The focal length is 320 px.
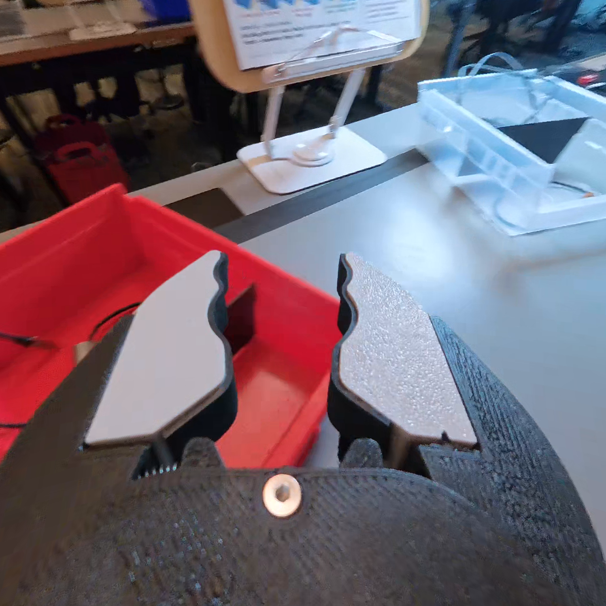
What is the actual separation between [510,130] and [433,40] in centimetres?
430.0

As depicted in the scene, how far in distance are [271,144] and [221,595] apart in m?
0.559

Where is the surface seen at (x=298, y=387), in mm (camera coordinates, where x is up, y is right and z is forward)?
(-76, -6, 300)

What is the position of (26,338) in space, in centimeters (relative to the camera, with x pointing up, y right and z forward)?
(-3.2, -25.7, 28.2)

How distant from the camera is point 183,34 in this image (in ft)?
3.806

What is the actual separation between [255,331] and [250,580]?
0.283m

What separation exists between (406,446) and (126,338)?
0.071m

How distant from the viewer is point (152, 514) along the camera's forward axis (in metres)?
0.049

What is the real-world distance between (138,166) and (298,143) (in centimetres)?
164.3

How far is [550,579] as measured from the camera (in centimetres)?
5.0

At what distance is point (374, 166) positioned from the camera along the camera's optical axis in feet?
1.740

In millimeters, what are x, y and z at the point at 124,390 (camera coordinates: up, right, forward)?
(-19, -40, 70)

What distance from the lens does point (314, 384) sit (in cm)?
30.3

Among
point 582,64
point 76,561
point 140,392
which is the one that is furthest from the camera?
point 582,64

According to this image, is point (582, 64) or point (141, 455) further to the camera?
point (582, 64)

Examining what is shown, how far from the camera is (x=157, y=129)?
2064 mm

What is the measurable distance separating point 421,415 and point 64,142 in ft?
6.772

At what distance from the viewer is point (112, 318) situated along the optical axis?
0.334 metres

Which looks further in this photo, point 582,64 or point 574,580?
point 582,64

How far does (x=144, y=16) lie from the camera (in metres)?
1.223

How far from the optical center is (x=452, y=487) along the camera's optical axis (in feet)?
0.194

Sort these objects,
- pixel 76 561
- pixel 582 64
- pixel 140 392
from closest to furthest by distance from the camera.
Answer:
pixel 76 561
pixel 140 392
pixel 582 64
